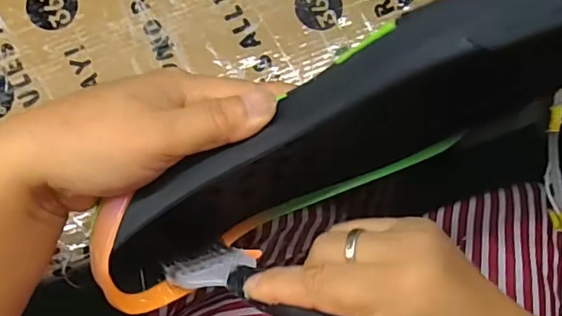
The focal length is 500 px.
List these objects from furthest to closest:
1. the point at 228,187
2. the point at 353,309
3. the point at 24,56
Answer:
the point at 24,56, the point at 228,187, the point at 353,309

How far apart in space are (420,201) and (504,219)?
97 mm

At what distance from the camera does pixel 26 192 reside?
0.205 metres

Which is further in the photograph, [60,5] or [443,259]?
[60,5]

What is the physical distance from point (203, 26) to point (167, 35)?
0.026 meters

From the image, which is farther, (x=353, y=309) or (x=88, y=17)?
(x=88, y=17)

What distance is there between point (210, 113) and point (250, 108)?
0.059 ft

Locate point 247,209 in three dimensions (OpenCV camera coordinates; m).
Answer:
(-0.019, 0.030, 0.292)

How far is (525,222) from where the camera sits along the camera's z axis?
22.18 inches

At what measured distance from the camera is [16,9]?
1.180 feet

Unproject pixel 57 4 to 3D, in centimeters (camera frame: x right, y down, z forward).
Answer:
(-15.4, -10.5, 36.2)

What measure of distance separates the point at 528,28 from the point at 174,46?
241 millimetres

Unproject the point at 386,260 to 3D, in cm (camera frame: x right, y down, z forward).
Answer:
(4.3, 4.2, 20.2)

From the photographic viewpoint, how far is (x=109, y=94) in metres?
0.215

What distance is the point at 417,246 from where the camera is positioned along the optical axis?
0.201 metres

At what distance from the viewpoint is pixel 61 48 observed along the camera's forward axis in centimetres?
35.8

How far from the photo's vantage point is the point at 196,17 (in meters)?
0.362

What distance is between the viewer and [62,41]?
14.11 inches

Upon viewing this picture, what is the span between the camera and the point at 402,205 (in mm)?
589

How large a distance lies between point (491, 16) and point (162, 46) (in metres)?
0.234

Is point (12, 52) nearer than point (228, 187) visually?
No

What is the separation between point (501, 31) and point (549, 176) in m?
0.243

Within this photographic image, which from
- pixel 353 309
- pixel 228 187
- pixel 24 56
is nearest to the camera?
pixel 353 309
